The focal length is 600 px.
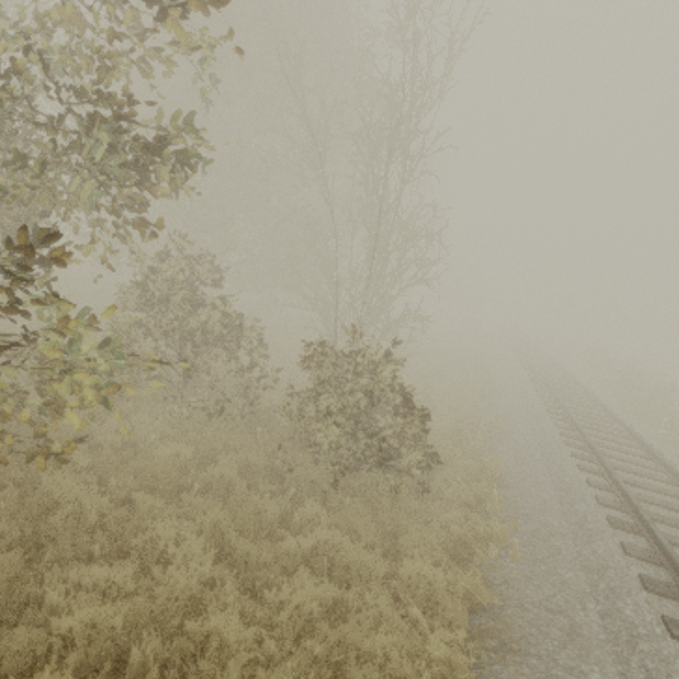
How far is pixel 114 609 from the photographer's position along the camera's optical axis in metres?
4.27

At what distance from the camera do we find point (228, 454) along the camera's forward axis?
27.4 ft

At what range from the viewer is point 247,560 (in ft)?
20.0

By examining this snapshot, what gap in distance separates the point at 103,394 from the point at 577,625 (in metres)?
5.14

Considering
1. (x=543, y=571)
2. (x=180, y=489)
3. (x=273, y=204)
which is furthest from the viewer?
(x=273, y=204)

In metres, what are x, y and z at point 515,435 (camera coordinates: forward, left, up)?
(14.25, -4.04, -2.30)

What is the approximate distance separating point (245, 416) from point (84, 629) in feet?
21.6

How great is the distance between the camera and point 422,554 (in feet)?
23.2

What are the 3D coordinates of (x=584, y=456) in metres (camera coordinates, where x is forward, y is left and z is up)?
(12.87, -5.06, -2.50)

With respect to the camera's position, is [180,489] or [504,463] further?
[504,463]

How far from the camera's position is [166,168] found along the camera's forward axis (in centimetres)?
580

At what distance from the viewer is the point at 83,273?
1086 inches

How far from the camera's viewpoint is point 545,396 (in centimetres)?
2041

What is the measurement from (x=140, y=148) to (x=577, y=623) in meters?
6.41

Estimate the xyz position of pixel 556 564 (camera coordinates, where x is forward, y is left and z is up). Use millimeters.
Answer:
(7450, -2646, -2805)

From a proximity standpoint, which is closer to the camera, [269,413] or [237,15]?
[269,413]

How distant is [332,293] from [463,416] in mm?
5124

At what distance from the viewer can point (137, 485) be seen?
7014 mm

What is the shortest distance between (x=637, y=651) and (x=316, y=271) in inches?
811

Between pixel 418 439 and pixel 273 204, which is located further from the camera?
pixel 273 204

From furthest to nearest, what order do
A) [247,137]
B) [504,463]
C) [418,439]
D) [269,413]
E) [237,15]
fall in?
[247,137] → [237,15] → [504,463] → [269,413] → [418,439]

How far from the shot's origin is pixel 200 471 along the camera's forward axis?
8621 millimetres
